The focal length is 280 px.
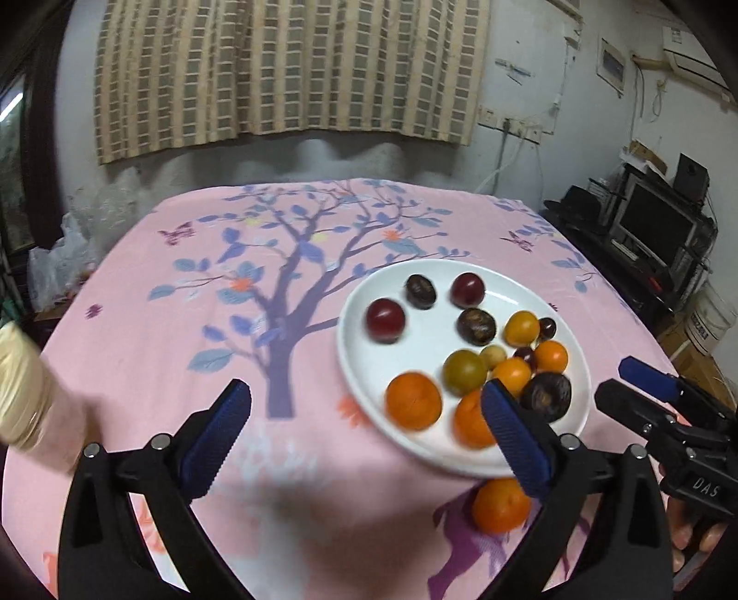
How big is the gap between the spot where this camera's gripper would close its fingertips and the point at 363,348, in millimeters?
117

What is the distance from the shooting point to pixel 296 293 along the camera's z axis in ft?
1.014

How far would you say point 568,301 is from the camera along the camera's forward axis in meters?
0.345

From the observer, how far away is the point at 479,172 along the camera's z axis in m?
1.030

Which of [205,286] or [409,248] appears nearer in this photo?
[205,286]

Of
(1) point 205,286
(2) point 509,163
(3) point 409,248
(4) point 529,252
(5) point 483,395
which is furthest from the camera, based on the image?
(2) point 509,163

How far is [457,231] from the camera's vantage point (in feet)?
1.559

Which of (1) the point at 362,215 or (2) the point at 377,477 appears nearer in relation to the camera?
(2) the point at 377,477

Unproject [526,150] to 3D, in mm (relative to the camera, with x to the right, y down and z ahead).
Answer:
(715, -677, 970)

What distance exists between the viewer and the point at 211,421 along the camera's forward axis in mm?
76

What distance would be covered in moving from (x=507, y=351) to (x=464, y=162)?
3.260ft

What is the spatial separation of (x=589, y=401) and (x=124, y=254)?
625mm

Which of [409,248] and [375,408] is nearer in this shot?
[375,408]

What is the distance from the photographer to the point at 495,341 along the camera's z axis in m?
0.279

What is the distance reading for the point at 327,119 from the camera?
31.45 inches

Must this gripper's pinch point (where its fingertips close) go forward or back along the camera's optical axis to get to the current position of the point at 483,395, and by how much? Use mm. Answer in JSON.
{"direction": "back", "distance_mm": 23}

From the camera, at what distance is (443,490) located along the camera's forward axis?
165 mm

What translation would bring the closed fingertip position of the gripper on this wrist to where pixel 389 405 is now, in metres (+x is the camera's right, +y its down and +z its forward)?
(0.016, 0.034, 0.054)

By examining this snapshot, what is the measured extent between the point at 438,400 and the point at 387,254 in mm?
243

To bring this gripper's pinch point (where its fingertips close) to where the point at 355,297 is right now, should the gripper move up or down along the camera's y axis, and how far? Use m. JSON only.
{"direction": "up", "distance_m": 0.041}

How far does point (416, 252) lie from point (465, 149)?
85.2cm

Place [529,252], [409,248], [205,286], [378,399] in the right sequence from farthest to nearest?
[529,252]
[409,248]
[205,286]
[378,399]

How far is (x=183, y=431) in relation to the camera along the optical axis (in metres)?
0.068

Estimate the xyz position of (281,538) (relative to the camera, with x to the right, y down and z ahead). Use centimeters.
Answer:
(-5.4, 15.2, 13.1)

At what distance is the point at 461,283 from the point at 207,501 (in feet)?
1.022

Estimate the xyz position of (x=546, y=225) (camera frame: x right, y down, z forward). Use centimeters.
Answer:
(42.1, -18.2, 54.3)

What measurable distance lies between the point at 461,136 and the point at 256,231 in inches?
31.29
